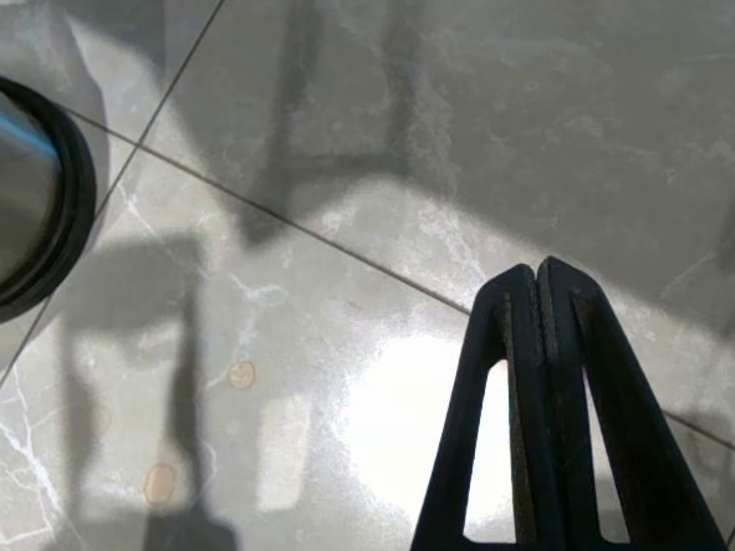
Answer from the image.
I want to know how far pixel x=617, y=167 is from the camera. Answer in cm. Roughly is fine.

~64 centimetres

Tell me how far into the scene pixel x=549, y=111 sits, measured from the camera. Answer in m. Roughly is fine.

~0.66 metres

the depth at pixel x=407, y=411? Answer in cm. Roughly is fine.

~64 centimetres

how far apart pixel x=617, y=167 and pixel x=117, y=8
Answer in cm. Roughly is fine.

~46 centimetres

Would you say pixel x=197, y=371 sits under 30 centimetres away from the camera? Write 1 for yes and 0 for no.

0

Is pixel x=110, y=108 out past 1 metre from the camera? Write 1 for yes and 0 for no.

0

